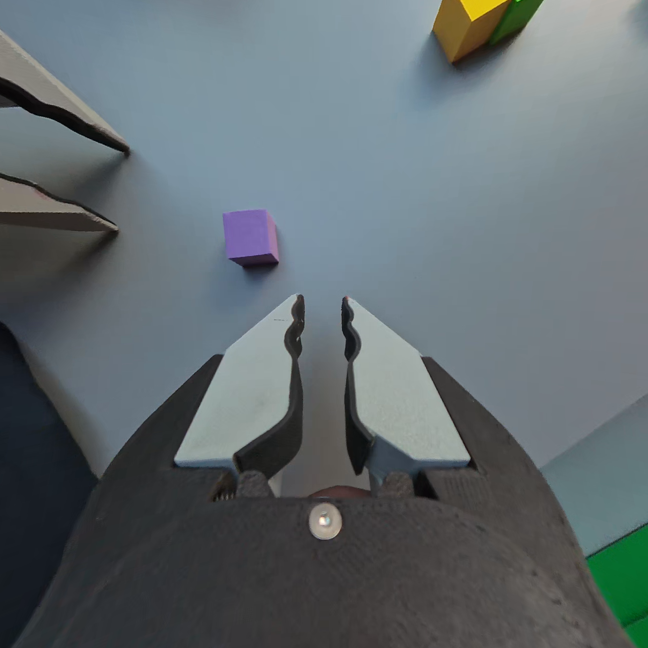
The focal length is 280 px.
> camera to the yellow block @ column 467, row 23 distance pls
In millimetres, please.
154 mm.
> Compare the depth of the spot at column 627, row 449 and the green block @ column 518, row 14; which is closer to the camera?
The green block @ column 518, row 14.
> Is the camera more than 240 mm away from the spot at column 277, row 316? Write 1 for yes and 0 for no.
0
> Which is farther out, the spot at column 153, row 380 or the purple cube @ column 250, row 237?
The spot at column 153, row 380.
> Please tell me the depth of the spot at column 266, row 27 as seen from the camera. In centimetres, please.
17.9 cm.
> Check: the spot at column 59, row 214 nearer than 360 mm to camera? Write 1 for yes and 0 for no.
1
